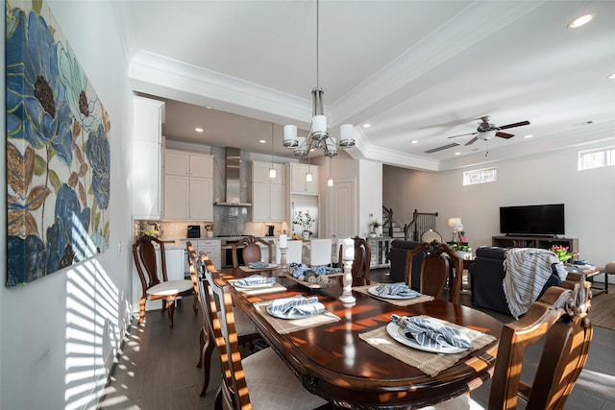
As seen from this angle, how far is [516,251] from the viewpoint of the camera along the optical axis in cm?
348

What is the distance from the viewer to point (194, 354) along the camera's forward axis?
2.50 m

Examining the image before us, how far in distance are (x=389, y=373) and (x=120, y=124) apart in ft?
9.87

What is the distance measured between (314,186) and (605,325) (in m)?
5.91

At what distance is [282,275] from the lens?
252 centimetres

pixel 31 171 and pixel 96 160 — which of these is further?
pixel 96 160

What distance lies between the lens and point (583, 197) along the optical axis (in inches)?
226

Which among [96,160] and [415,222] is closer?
[96,160]

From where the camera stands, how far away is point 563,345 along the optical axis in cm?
67

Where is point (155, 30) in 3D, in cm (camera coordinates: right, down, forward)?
(-146, -167, 262)

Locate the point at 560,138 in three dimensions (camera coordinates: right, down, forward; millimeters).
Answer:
(5307, -1390, 5738)

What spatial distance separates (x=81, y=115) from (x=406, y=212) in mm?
9337

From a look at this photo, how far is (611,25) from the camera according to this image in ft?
7.98

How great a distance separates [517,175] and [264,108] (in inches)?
259

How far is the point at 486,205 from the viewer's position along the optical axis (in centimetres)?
737

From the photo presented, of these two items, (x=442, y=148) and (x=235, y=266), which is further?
(x=442, y=148)

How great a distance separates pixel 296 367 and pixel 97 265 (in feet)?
5.12

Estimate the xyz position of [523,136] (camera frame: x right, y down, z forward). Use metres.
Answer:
(4.65, -1.47, 5.90)

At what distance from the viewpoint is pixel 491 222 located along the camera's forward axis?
7238 mm

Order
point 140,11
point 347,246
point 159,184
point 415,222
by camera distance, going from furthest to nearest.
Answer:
point 415,222, point 159,184, point 140,11, point 347,246

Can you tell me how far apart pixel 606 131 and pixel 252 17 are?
669 centimetres

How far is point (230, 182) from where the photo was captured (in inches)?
265

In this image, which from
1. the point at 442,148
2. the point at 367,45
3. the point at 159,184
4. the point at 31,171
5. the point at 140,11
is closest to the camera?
the point at 31,171
